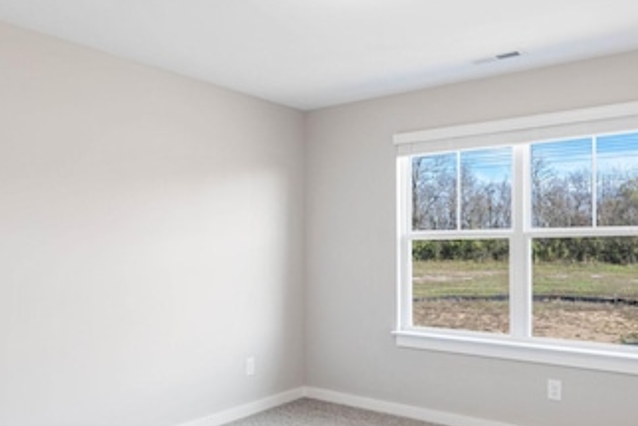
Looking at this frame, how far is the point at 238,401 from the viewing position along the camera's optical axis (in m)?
4.28

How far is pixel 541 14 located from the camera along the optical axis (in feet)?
9.76

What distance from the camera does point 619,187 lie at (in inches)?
142

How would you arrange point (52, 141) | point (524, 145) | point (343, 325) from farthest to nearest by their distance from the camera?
point (343, 325) → point (524, 145) → point (52, 141)

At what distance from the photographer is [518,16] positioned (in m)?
3.00

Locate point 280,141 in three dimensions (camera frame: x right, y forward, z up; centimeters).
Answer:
(-30, 475, 54)

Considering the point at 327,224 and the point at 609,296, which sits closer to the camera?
the point at 609,296

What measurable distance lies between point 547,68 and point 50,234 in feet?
10.0

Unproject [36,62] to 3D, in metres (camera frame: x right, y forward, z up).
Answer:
(-1.46, 3.22, 0.77)

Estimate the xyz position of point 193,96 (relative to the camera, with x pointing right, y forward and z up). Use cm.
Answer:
(-82, 407, 76)

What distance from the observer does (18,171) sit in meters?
3.12

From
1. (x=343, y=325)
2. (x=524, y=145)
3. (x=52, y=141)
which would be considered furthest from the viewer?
(x=343, y=325)

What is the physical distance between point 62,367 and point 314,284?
2.11m

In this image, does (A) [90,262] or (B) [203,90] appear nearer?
(A) [90,262]

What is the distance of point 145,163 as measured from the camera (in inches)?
147

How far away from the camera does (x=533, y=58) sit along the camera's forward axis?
11.9 feet

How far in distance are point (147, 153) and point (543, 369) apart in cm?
277

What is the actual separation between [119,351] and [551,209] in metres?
2.79

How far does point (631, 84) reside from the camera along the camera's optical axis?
349 cm

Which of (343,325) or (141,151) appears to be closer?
(141,151)

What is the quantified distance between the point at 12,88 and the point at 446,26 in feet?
7.22

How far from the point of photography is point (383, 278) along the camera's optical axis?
4460 millimetres

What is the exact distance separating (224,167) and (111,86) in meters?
0.97
